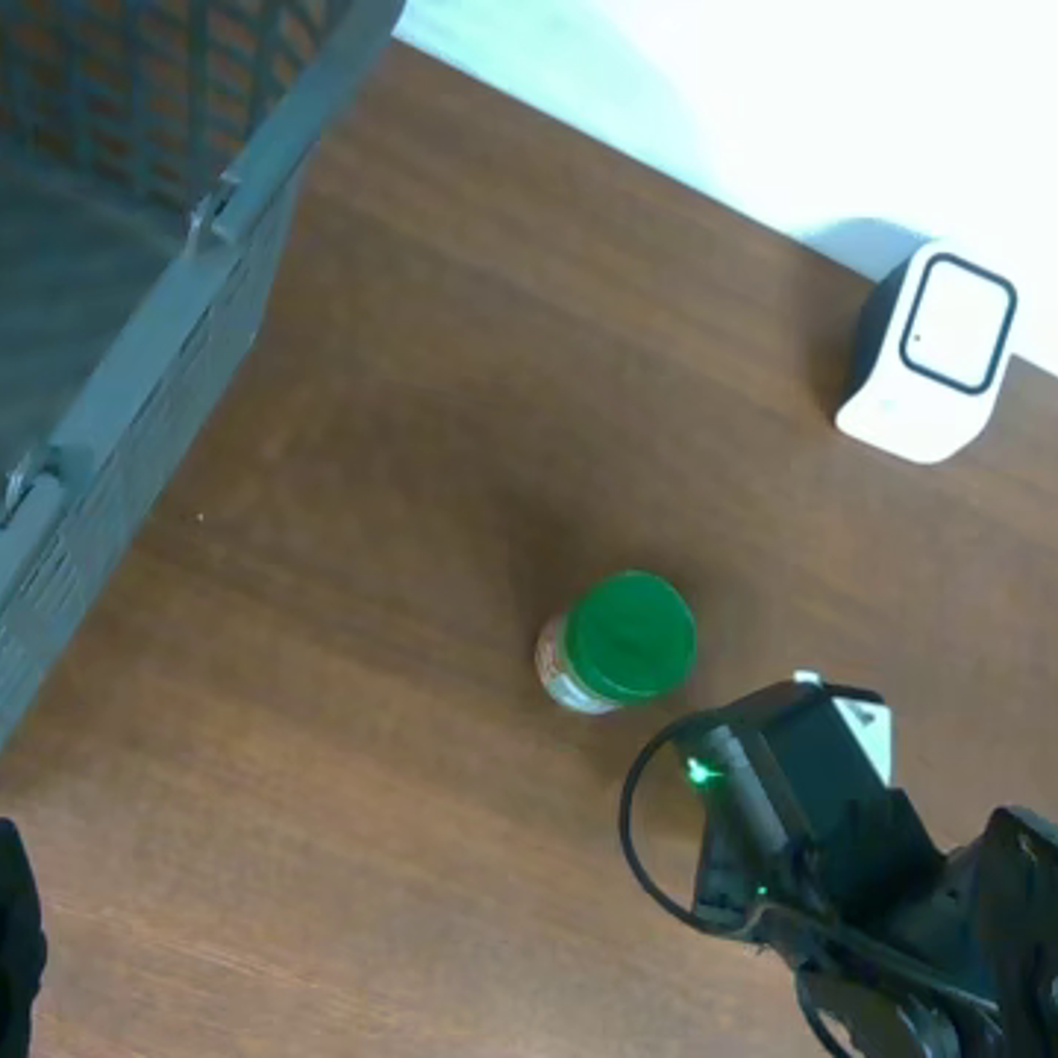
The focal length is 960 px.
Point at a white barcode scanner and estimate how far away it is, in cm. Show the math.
Pixel: (941, 304)
Endpoints: (904, 456), (956, 248)
Apparent size = sqrt((956 - 904)^2 + (456 - 248)^2) = 214 px
Physical size: about 14.4 cm
Depth = focal length * physical size / apparent size = 960 * 14.4 / 214 = 64.6 cm
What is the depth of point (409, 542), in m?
0.574
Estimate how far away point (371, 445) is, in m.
0.587
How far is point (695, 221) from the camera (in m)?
0.706
